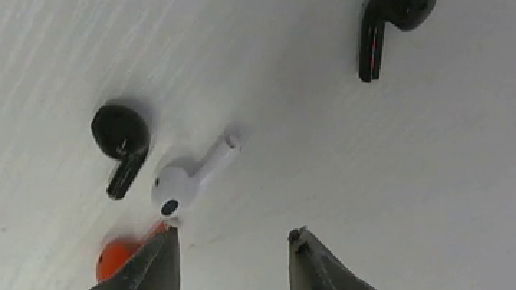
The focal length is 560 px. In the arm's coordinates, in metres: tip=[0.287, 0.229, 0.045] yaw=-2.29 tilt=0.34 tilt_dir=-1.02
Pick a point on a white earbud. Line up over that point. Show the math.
White earbud: at (176, 188)
Spot straight below the gripper: (224, 173)
Error right in the image ≈ -0.016 m
Error up in the image ≈ 0.000 m
Image right, in the arm's axes = (cos(yaw), sin(yaw)) = (cos(-2.29), sin(-2.29)) = (-0.659, -0.752)
Image up, in the arm's axes = (-sin(yaw), cos(yaw)) = (0.752, -0.659)
Move = error right * image right + error up * image up = -0.016 * (-0.659, -0.752) + 0.000 * (0.752, -0.659) = (0.011, 0.012) m
New position = tip + move = (0.287, 0.229) + (0.011, 0.012) = (0.298, 0.241) m
Length of the move = sqrt(0.011^2 + 0.012^2) = 0.016 m
Already lined up (within 0.02 m)? 0.016 < 0.02, so yes
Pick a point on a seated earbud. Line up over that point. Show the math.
Seated earbud: at (403, 2)
Spot straight below the gripper: (224, 173)
Error right in the image ≈ 0.046 m
Error up in the image ≈ 0.056 m
Image right, in the arm's axes = (cos(yaw), sin(yaw)) = (cos(-2.29), sin(-2.29)) = (-0.659, -0.752)
Image up, in the arm's axes = (-sin(yaw), cos(yaw)) = (0.752, -0.659)
Move = error right * image right + error up * image up = 0.046 * (-0.659, -0.752) + 0.056 * (0.752, -0.659) = (0.012, -0.071) m
New position = tip + move = (0.287, 0.229) + (0.012, -0.071) = (0.299, 0.158) m
Length of the move = sqrt(0.012^2 + (-0.071)^2) = 0.072 m
Already lined up (within 0.02 m)? 0.072 >= 0.02, so no
